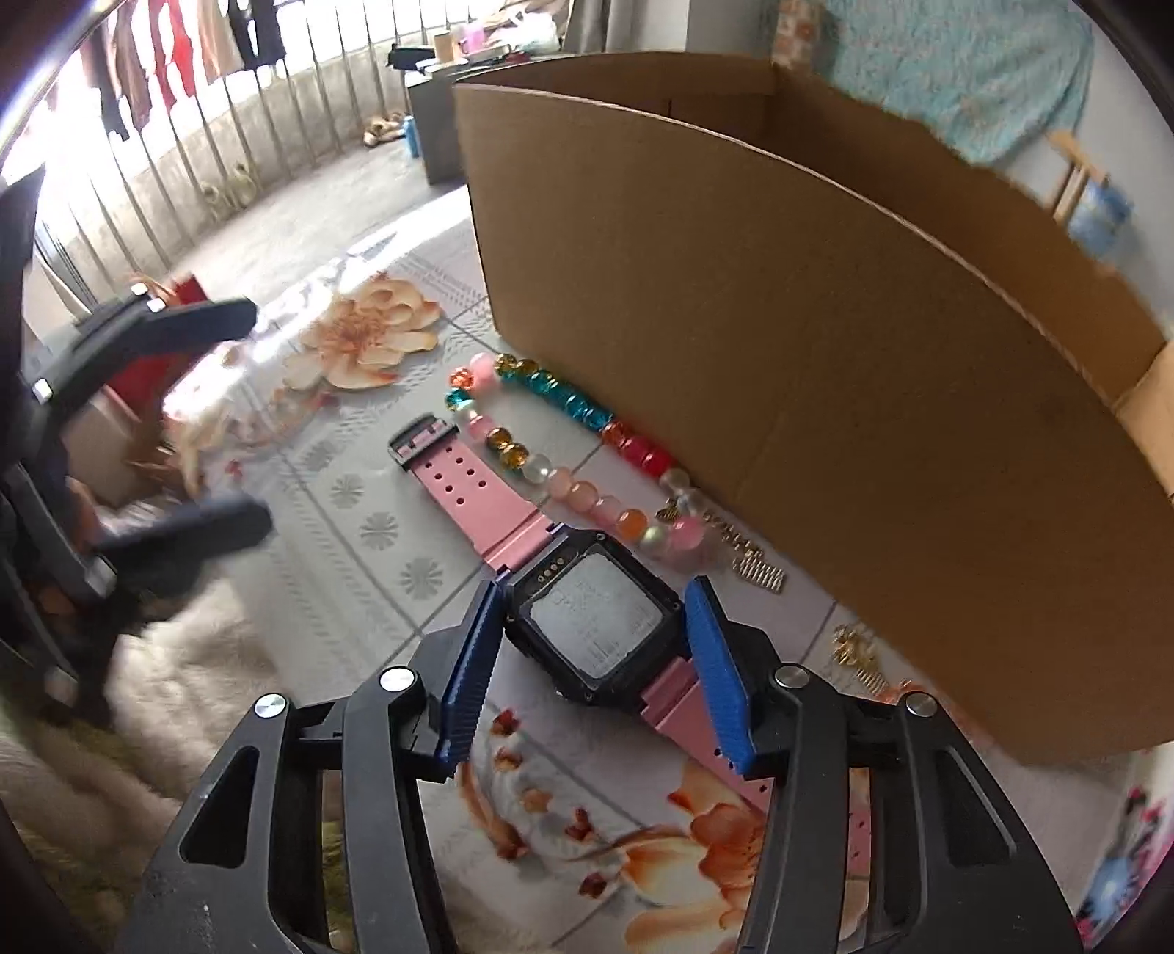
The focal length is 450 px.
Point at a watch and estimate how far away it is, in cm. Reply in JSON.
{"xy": [588, 610], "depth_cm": 11.0}
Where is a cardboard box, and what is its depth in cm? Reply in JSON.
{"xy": [866, 343], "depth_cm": 6.3}
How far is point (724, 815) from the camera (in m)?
0.095
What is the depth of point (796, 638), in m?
0.119
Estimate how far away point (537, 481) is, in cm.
14.7
